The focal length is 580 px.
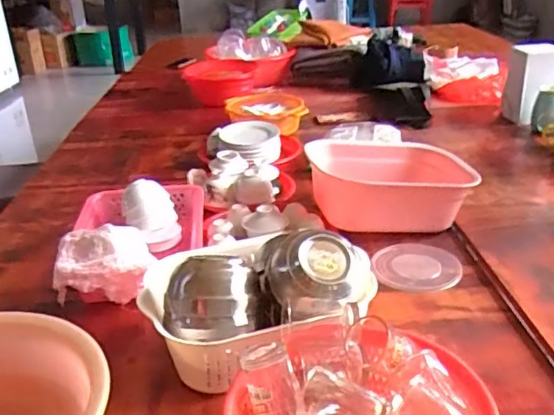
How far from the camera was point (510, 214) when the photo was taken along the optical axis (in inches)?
43.31

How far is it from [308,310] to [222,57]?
170.6cm

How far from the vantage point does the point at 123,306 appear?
35.39 inches

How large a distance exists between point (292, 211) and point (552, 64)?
94.4cm

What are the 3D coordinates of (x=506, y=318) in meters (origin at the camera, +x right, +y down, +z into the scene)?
(0.328, 0.159, 0.820)

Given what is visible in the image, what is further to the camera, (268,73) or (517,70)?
(268,73)

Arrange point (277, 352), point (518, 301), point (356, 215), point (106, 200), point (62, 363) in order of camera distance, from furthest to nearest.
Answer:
point (106, 200) > point (356, 215) > point (518, 301) > point (62, 363) > point (277, 352)

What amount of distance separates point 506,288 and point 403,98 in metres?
1.012

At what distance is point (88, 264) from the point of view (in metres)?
0.866

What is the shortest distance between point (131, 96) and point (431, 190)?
140.5 cm

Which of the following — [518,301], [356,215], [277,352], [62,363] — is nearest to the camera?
[277,352]

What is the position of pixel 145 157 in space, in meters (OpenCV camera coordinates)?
(-0.357, -0.137, 1.571)

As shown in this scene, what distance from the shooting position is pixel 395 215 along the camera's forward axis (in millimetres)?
1015

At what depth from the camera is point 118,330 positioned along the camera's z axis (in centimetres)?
84.9

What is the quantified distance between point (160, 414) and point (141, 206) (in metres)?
0.455

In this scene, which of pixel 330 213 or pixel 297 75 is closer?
pixel 330 213

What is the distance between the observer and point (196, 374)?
0.688 m

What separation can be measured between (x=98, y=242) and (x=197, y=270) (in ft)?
0.840

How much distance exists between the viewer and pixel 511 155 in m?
1.444

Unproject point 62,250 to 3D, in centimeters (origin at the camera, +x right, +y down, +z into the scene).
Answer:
(-33.4, 6.7, 90.5)

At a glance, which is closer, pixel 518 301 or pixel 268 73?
pixel 518 301

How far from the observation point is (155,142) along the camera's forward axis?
66.96 inches

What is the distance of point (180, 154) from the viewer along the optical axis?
1554mm
